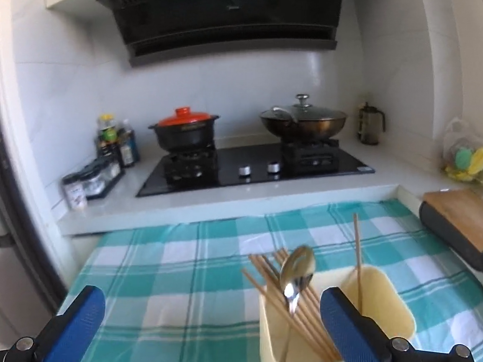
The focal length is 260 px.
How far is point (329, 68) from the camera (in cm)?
95.3
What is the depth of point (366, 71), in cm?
91.5
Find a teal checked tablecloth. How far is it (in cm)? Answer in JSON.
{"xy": [180, 356], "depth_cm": 34.1}
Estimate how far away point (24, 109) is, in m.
0.535
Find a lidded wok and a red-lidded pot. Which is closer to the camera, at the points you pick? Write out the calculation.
Lidded wok: pixel (303, 119), depth ≈ 70.7 cm
Red-lidded pot: pixel (186, 130), depth ≈ 79.6 cm
Comparison: 70.7 < 79.6
Closer: lidded wok
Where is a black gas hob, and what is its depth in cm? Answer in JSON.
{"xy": [255, 171], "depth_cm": 78.9}
